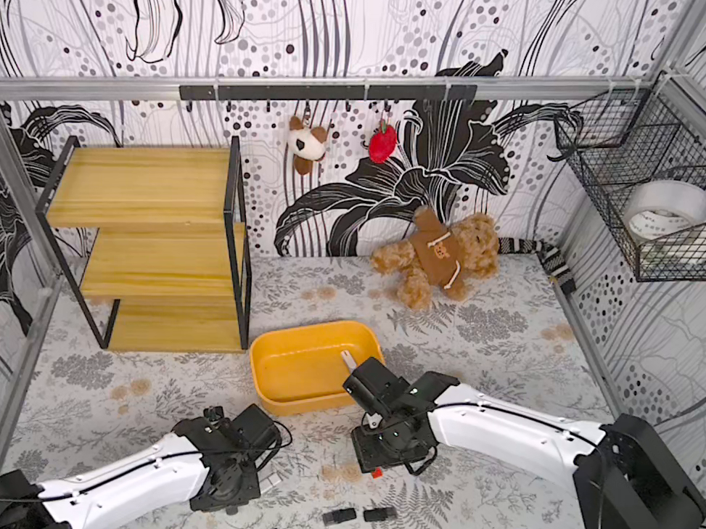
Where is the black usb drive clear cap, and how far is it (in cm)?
(332, 517), 86.0 cm
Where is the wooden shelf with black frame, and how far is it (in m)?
(170, 223), 0.807 m
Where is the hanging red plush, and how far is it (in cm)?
(383, 143), 96.3 cm
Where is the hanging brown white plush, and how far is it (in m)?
(307, 145), 0.962 m
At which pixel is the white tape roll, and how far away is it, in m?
(667, 206), 0.741 m
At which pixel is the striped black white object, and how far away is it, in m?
(551, 257), 1.231 m
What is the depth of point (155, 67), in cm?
92.9
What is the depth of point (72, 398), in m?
1.01
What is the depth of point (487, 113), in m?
1.01
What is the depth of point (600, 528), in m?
0.47
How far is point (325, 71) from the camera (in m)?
0.94
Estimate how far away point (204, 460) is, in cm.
58.6
